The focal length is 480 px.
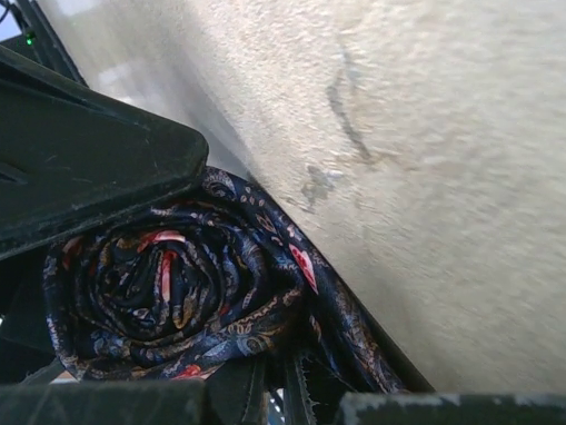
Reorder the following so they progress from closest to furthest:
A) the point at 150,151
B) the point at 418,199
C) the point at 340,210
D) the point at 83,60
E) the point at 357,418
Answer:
the point at 357,418 → the point at 418,199 → the point at 340,210 → the point at 150,151 → the point at 83,60

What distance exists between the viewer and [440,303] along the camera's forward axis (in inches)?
2.72

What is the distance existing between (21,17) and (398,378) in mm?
545

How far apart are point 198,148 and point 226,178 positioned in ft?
0.045

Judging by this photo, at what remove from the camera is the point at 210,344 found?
109 mm

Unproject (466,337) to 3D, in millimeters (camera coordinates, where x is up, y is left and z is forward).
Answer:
(-18, -26, 68)

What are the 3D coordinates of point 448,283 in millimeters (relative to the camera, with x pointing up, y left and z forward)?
(-9, -22, 64)

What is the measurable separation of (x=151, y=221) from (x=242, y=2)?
0.064m

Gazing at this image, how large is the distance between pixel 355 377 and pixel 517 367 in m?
0.040

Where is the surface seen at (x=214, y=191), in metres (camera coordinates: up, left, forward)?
(0.005, 0.017, 0.119)

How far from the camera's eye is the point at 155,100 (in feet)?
0.594

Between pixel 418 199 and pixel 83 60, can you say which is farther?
pixel 83 60

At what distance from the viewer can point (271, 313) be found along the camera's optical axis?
108mm

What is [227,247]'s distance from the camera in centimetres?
11.7

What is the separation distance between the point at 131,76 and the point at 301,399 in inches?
6.19

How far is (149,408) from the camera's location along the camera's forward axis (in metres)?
0.034

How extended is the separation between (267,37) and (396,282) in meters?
0.044

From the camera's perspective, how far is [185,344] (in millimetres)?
113

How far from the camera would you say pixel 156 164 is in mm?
103

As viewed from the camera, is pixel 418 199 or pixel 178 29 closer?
pixel 418 199

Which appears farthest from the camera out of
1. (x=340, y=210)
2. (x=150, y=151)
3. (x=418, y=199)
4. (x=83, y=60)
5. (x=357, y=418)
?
(x=83, y=60)

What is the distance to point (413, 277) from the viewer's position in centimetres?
7.3

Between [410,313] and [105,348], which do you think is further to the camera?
[105,348]
